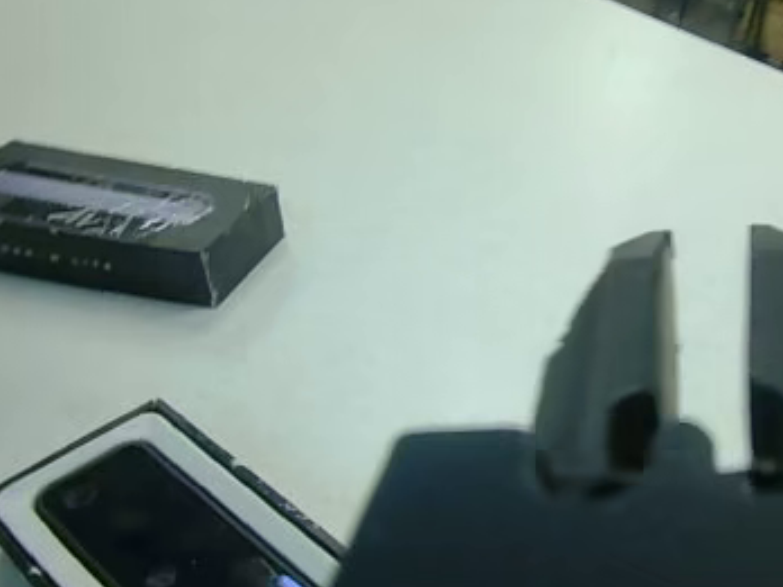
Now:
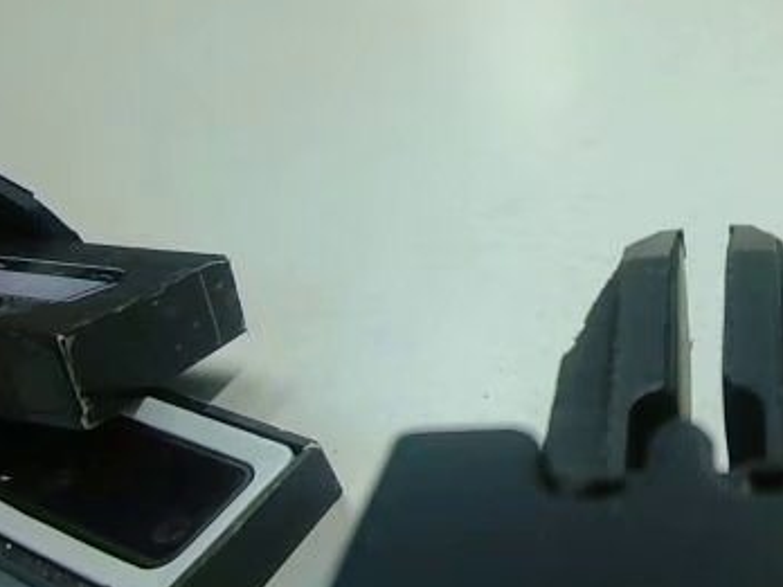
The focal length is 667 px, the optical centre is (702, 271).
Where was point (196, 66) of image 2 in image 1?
[354, 87]
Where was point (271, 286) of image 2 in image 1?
[383, 361]
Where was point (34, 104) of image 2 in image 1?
[199, 87]
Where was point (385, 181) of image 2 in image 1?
[506, 266]
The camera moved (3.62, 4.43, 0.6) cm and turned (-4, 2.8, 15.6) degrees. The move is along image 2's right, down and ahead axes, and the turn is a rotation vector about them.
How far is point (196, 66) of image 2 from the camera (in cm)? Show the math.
Same point in image 1: (354, 87)
Lens distortion: small
Corrected for the turn = (354, 87) rotated by (4, -2.8, -15.6) degrees = (260, 141)
Parallax in y = 141 − 66 = 75 px
Pixels from centre = 141 − 271 = -130 px
Depth = (focal length × move down − pixels from centre × move ahead) ÷ parallax = (667 × 4.43 − (-130) × 0.6) ÷ 75 = (2954.81 − (-78)) ÷ 75 = 3032.81 ÷ 75 = 40.4 cm
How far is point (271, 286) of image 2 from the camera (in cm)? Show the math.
Same point in image 1: (383, 361)
Lens distortion: small
Corrected for the turn = (383, 361) rotated by (4, -2.8, -15.6) degrees = (377, 404)
Parallax in y = 404 − 286 = 118 px
Pixels from centre = 404 − 271 = 133 px
Depth = (focal length × move down − pixels from centre × move ahead) ÷ parallax = (667 × 4.43 − 133 × 0.6) ÷ 118 = (2954.81 − 79.8) ÷ 118 = 2875.01 ÷ 118 = 24.4 cm
